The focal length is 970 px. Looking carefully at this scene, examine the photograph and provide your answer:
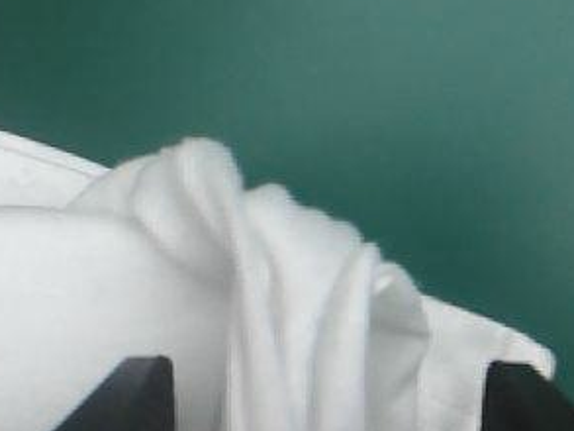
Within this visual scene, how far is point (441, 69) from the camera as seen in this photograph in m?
0.183

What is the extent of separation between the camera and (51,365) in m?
0.148

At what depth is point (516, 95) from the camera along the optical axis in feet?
0.594

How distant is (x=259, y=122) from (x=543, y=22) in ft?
0.188

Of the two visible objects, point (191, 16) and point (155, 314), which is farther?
point (191, 16)

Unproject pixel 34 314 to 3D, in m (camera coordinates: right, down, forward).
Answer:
(-0.038, 0.015, 0.148)

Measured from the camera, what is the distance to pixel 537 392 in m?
0.108

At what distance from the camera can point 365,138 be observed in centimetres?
18.6

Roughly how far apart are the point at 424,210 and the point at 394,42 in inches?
1.30

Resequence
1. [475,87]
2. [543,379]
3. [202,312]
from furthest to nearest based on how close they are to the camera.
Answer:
[475,87] > [202,312] > [543,379]

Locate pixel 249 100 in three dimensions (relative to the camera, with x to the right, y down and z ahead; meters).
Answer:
(-0.007, -0.023, 0.189)

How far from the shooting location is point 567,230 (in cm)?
18.1

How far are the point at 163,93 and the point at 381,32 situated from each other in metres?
0.044

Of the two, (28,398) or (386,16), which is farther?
(386,16)

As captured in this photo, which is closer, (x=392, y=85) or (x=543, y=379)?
(x=543, y=379)

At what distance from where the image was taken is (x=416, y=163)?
0.605 ft

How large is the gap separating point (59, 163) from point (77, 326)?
57 mm

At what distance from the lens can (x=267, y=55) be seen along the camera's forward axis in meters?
0.188

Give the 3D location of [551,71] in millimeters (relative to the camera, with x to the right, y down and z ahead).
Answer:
(50, -27, 180)

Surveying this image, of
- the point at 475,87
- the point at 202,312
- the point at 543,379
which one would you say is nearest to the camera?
the point at 543,379

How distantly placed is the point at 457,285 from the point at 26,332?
8.0 cm

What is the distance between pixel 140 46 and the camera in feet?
0.629

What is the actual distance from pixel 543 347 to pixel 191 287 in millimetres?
74
